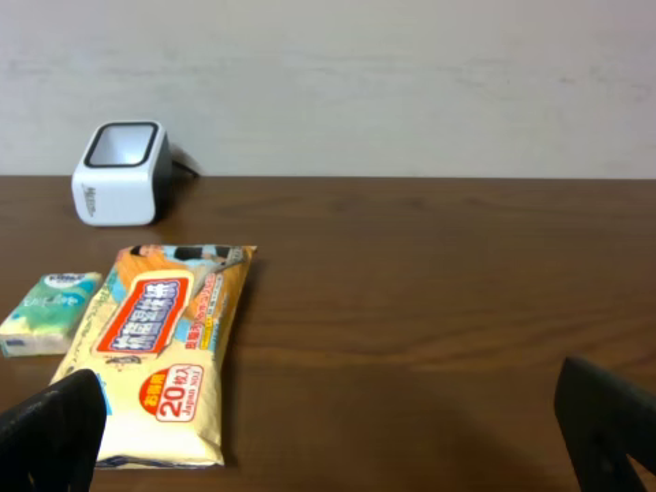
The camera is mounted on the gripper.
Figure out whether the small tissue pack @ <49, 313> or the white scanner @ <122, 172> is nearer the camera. I'd say the small tissue pack.
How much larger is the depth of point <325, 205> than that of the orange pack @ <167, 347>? By about 258 mm.
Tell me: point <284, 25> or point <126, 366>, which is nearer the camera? Closer: point <126, 366>
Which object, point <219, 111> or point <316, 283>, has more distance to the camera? I think point <219, 111>.
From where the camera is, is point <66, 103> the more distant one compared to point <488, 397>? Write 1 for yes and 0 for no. 1
